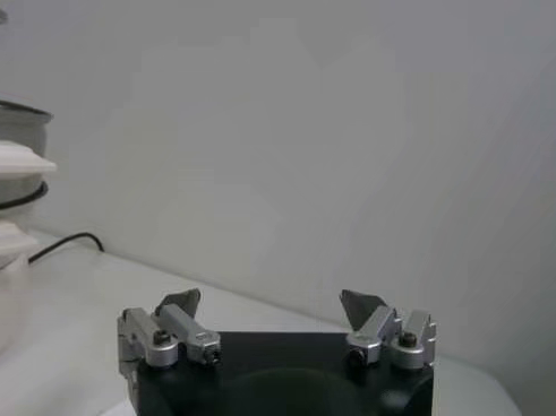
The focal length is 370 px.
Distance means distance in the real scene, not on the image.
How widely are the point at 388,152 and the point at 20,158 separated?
421 millimetres

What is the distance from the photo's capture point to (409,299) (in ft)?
1.73

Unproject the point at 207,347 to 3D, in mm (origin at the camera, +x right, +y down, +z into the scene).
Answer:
(-27, 54, 141)

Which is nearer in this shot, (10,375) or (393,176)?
(10,375)

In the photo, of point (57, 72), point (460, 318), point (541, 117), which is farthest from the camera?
point (57, 72)

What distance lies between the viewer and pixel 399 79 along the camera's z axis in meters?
0.49

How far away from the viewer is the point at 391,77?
1.622 feet

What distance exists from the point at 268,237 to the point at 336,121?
0.19 metres

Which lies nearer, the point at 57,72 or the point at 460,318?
the point at 460,318

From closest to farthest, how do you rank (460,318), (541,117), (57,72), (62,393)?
(62,393) → (541,117) → (460,318) → (57,72)

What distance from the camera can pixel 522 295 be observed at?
0.50 metres

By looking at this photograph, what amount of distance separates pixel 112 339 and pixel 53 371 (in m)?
0.07

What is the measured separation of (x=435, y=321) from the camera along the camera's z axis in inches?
20.78

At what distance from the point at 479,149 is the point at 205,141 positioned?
374 millimetres

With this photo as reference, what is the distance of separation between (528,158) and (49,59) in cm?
73.2

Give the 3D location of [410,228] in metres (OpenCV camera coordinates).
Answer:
(0.179, 0.029, 0.515)

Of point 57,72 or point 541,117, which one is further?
point 57,72

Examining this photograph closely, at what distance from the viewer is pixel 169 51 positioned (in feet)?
1.82

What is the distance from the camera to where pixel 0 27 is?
61.4cm

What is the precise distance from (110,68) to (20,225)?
14.75 inches

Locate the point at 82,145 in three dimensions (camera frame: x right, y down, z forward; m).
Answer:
(-0.331, -0.106, 0.604)

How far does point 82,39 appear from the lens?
1.919 feet

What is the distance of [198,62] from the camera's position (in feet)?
1.80
